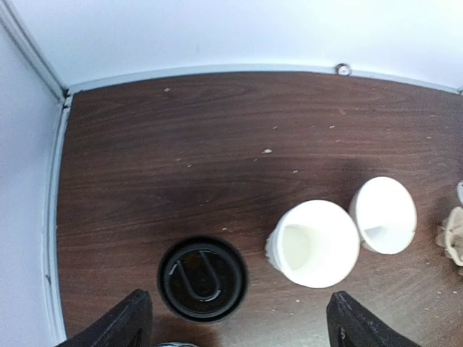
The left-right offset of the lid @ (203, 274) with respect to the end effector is 1.3 inches left.
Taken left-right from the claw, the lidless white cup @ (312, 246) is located 3.9 inches right.
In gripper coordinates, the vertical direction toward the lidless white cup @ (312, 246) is down.
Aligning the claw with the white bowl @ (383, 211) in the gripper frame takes 9.4 inches right and 4.2 inches down.
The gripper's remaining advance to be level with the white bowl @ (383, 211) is 9.5 inches.
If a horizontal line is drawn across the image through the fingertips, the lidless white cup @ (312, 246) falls above it.
